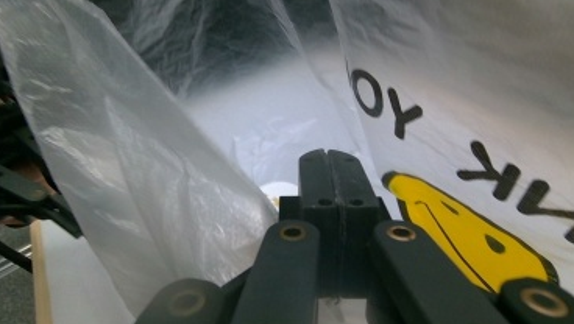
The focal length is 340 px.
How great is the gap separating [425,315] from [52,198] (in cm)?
20.3

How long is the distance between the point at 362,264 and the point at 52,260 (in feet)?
1.276

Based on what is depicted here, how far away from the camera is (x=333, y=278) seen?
7.9 cm

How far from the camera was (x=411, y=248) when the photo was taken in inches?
2.55

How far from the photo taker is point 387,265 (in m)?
0.063

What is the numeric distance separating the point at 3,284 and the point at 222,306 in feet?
4.976

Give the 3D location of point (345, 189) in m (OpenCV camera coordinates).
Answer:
(0.015, 0.007, 0.088)

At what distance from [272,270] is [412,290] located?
24 millimetres

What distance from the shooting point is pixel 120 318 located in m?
0.302

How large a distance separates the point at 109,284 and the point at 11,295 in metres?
1.144

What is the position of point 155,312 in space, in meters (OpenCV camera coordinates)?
(-0.021, 0.024, 0.055)

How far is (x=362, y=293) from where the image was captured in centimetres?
7.9

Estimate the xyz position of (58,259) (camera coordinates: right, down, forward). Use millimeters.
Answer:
(-237, 101, 357)

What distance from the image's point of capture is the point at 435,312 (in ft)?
0.164

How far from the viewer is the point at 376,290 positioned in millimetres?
72

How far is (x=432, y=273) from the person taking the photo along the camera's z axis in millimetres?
58

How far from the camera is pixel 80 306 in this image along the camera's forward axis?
12.44 inches
